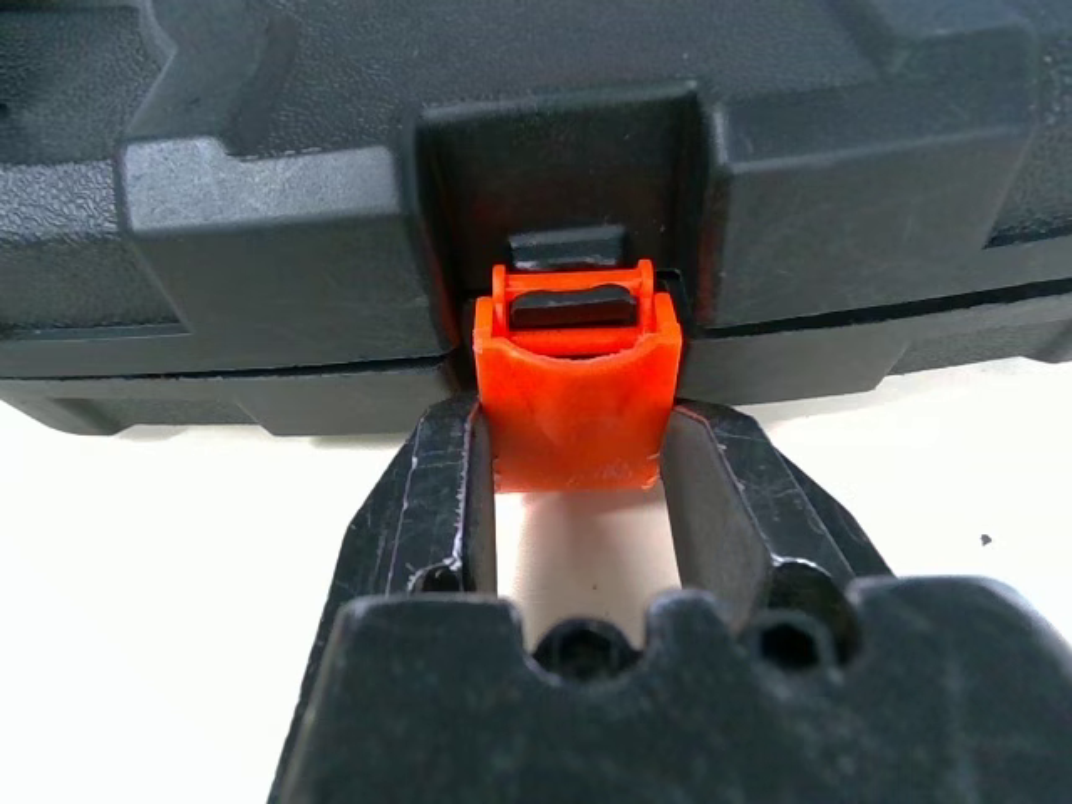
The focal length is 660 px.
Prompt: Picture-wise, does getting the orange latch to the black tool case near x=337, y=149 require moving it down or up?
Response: Up

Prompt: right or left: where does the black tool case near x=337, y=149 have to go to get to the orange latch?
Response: Right

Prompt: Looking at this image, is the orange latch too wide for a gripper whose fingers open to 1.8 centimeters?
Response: Yes

